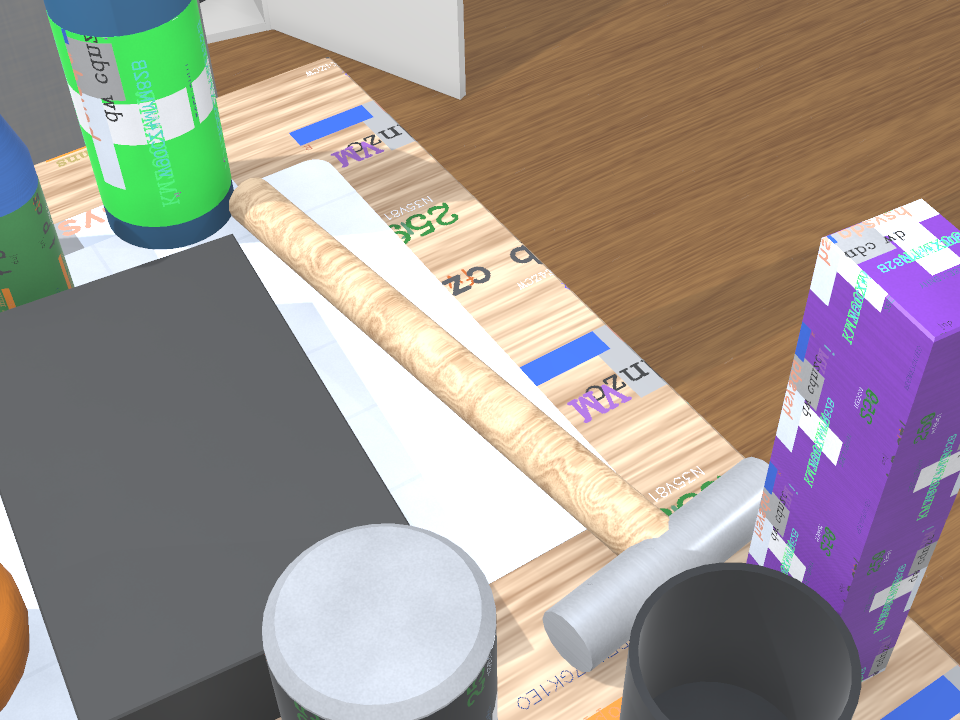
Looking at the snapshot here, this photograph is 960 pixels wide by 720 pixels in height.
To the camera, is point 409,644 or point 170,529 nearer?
point 409,644

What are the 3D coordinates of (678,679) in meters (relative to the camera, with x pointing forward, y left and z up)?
(0.474, -0.072, -0.116)

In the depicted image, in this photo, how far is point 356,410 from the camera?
1.893 ft

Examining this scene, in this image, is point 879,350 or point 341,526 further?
point 341,526

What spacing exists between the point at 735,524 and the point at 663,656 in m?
0.072

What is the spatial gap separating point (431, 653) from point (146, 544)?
161mm

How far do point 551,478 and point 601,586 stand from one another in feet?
0.193

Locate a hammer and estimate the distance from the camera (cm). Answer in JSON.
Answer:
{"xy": [523, 440], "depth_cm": 53.4}

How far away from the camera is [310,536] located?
18.67 inches

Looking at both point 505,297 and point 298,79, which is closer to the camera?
point 505,297

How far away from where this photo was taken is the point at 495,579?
0.515m

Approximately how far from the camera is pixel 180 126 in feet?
1.991

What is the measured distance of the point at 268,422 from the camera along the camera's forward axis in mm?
512

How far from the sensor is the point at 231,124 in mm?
724

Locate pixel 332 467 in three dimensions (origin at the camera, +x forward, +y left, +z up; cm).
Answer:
(49.6, 5.6, -4.1)

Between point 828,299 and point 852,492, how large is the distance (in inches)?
2.51

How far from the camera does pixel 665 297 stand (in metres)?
1.549

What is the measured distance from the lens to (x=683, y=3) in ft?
6.535
